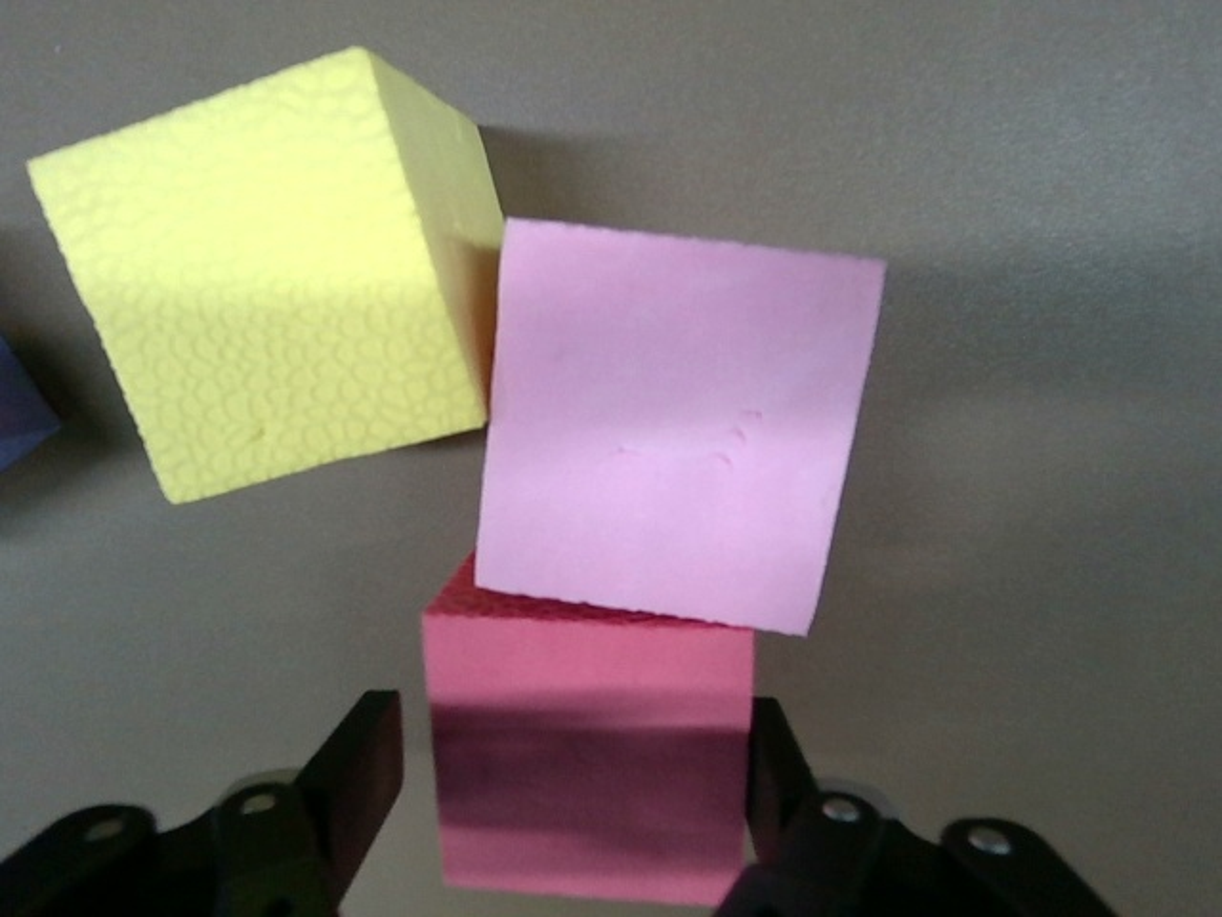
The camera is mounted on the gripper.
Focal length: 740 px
### Looking at the picture, what's the actual width of the yellow block at pixel (281, 243), in cm?
It measures about 7.8 centimeters.

### Which is the more distant of the pink block at pixel (592, 726) and the yellow block at pixel (281, 243)?
The pink block sits farther back.

